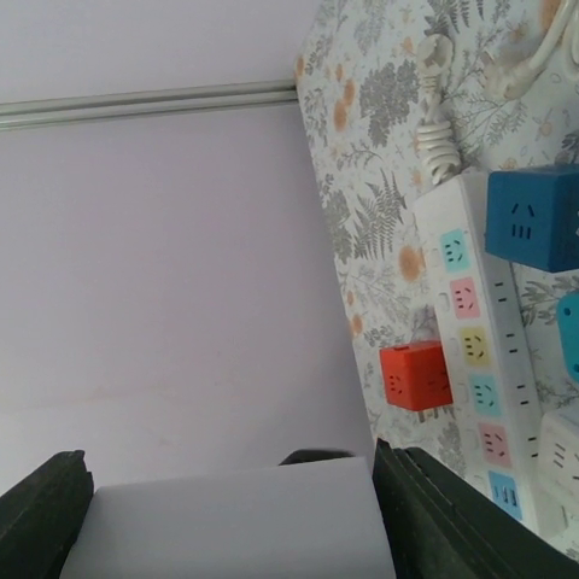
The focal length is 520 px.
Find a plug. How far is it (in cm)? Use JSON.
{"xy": [559, 205], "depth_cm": 30.4}
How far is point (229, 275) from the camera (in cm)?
81.4
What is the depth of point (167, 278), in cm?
79.8
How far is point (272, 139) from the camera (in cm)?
86.9
